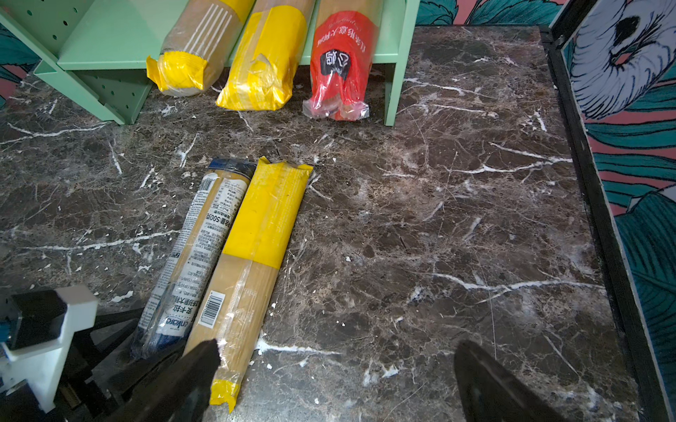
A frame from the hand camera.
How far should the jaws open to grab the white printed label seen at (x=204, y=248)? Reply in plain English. I'd put it at 3.7 cm.
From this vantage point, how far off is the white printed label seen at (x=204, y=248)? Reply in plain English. Approximately 32.1 cm.
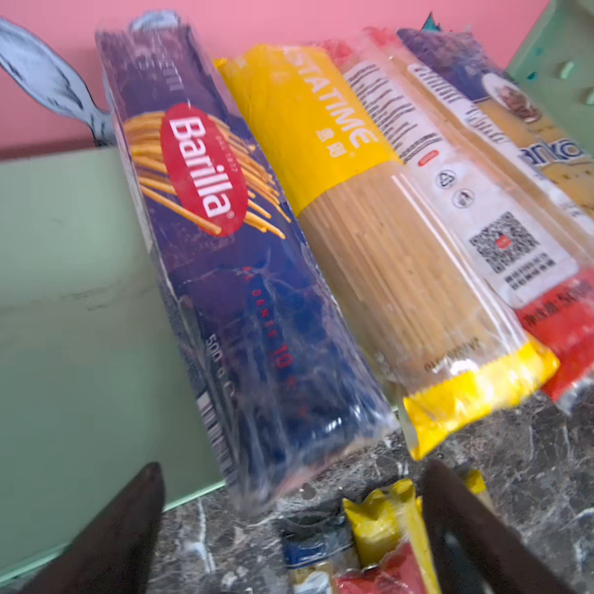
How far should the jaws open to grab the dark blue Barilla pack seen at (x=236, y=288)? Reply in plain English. I'd put it at 6.4 cm.
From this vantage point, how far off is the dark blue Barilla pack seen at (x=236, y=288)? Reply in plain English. Approximately 13.2 cm.
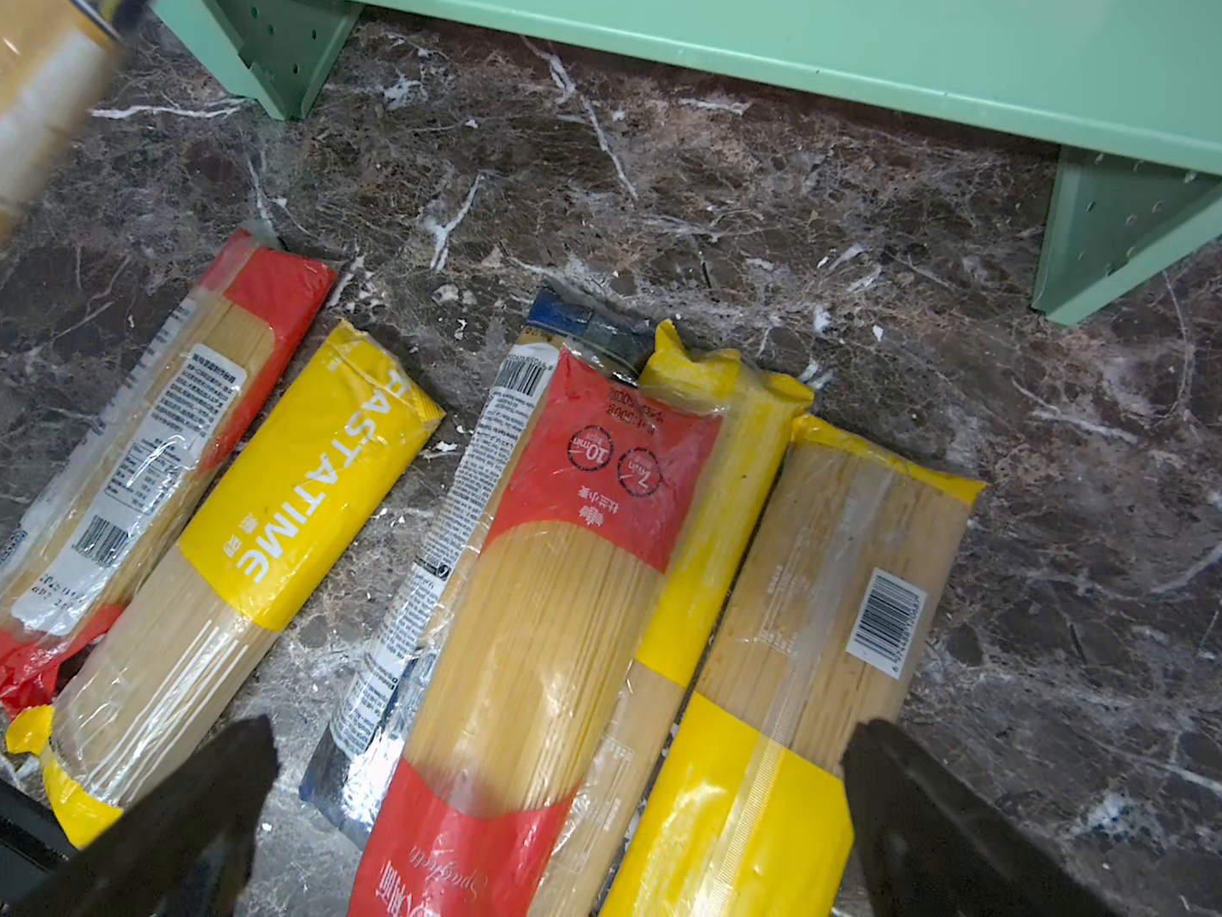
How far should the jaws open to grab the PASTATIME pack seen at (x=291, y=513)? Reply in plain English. I'd put it at 7.5 cm.
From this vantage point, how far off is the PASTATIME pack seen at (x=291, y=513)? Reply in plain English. Approximately 30.5 cm.
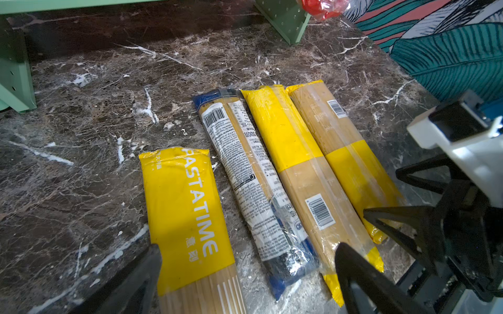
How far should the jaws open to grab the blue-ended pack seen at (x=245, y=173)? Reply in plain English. I'd put it at 6.1 cm.
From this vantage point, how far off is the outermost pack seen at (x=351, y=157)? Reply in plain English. Approximately 28.1 cm.
